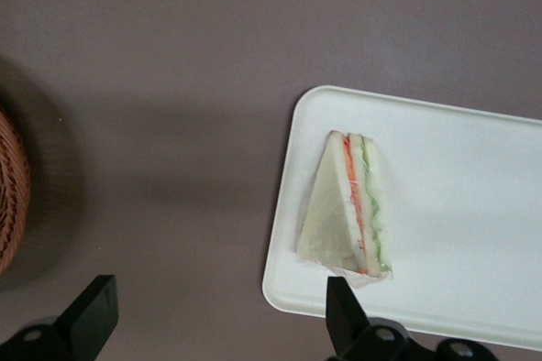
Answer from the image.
Compared with the jaws, the cream tray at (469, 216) is off to the right.
Compared with the jaws, the sandwich is off to the right.
Counting only the direction the gripper points, the sandwich is ahead of the jaw tips by 0.176 m.
